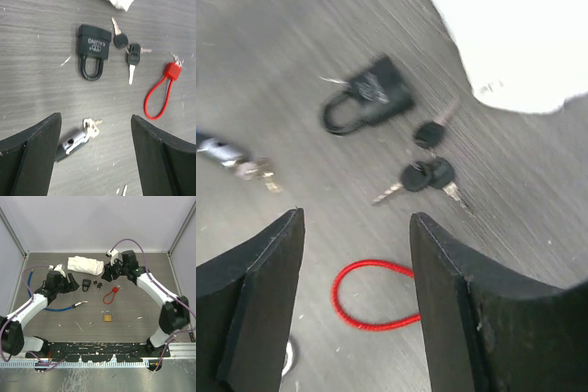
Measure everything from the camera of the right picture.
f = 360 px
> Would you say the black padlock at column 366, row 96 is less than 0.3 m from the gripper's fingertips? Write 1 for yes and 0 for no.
1
